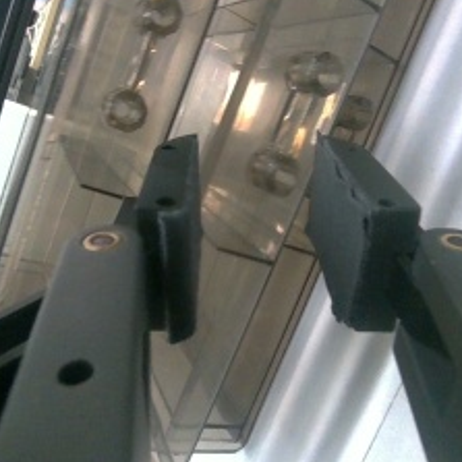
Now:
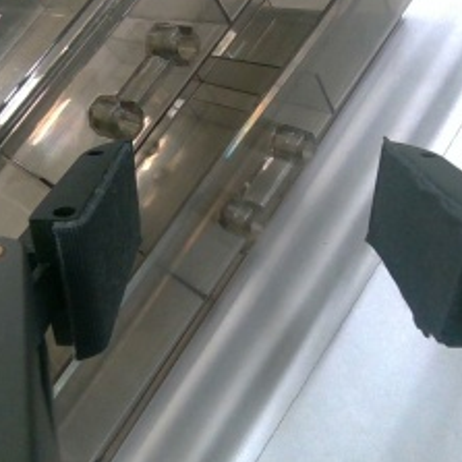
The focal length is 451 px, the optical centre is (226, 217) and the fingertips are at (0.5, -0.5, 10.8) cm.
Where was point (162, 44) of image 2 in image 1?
[142, 22]
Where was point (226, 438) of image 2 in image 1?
[345, 409]
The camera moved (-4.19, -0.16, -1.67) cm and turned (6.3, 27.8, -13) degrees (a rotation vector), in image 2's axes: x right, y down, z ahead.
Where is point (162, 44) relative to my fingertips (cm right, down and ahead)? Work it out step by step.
Same point in image 1: (142, 22)
Lens distortion: small
Without the rotation = (142, 22) rotated by (-6.3, -27.8, 13) degrees = (-62, 1)
Parallax in x = -62 - 162 = -224 px
Pixels from centre = -62 - 226 = -288 px
Depth = (focal length · move right - pixels from centre · move ahead) / parallax = (451 · (-4.19) - (-288) · (-1.67)) / (-224) = (-1889.69 - 480.96) / (-224) = -2370.65 / (-224) = 10.6 cm
Right of the camera = (x - centre x) · depth / focal length = (162 - 226) · 10.6 / 451 = -1.5 cm
Down from the camera = (y - centre y) · depth / focal length = (44 - 217) · 10.6 / 451 = -4.1 cm
From the fingertips = (right, down, depth) - fingertips = (-1.5, -4.1, 10.6) - (0.5, -0.5, 10.8) = (-2.0, -3.6, -0.2) cm
Between the fingers? no
